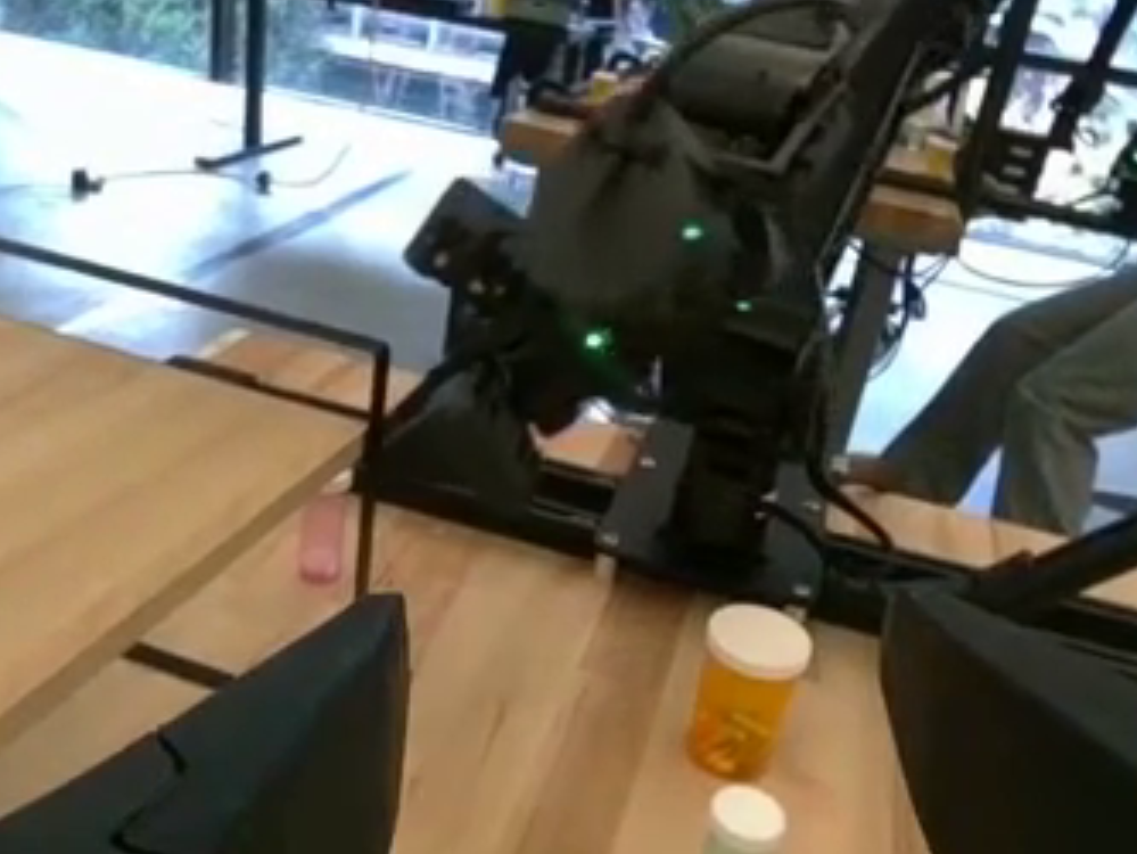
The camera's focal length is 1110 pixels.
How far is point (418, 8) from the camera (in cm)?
412.3
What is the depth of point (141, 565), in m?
0.321
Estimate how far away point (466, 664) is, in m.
0.538
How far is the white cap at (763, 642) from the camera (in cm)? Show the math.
Actual size ≈ 4.5 cm
Edge pixels: (708, 642), (810, 642)
Apparent size = 810 − 708 = 102 px
Distance = focal length × actual size / apparent size = 1110 × 4.5 / 102 = 49.0 cm
